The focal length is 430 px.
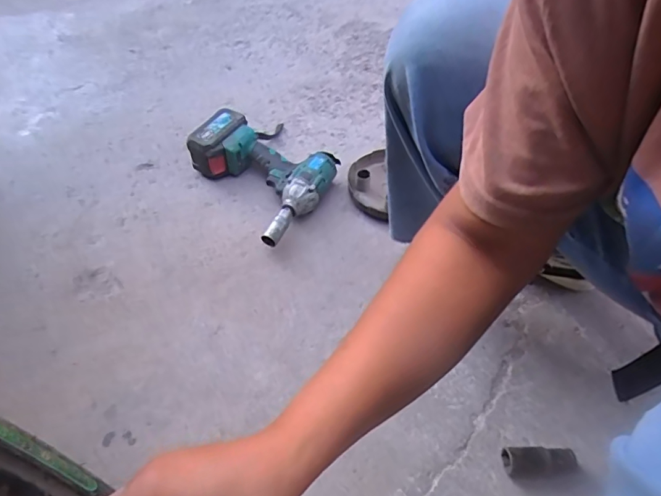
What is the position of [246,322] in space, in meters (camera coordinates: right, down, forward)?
(-0.121, 0.107, 0.606)

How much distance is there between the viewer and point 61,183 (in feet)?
2.489

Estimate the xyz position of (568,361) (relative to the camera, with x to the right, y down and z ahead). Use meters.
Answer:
(0.321, 0.154, 0.580)

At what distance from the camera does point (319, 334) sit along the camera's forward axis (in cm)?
59.7

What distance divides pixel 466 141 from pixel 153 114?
77.1 centimetres

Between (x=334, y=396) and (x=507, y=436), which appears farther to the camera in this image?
(x=507, y=436)

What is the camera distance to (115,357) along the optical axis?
0.558 metres

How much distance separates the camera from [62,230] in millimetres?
703

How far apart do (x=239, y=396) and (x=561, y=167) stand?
17.59 inches

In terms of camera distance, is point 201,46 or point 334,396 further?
point 201,46

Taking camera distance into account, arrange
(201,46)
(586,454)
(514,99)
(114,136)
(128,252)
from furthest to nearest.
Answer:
(201,46)
(114,136)
(128,252)
(586,454)
(514,99)

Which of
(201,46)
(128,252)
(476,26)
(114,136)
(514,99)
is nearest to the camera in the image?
(514,99)

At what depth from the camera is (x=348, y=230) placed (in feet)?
2.366

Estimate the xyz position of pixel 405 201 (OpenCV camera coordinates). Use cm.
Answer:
(9.4, -5.8, 54.3)

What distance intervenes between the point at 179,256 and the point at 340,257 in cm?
25.3

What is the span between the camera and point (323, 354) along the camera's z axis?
57.1 centimetres

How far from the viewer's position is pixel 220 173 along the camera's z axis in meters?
0.765

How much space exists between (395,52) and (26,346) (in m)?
0.591

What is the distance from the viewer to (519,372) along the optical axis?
56.9 cm

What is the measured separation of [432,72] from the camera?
339mm

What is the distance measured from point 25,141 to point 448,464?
36.45 inches

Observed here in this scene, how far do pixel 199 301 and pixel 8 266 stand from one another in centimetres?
31.1

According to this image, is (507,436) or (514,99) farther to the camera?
(507,436)
